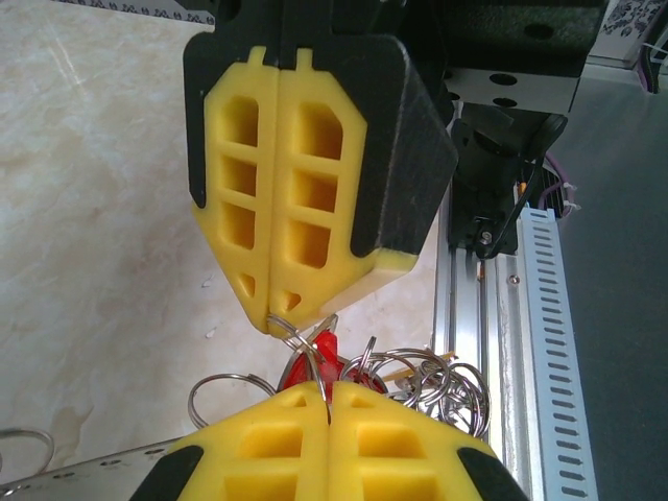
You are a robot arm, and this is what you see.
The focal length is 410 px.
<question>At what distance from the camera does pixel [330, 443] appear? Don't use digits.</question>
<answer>Seven centimetres</answer>
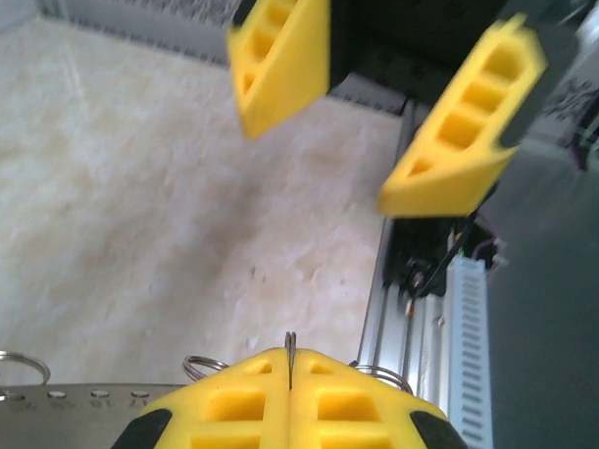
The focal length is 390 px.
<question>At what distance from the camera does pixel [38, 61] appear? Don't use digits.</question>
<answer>Sixty-one centimetres</answer>
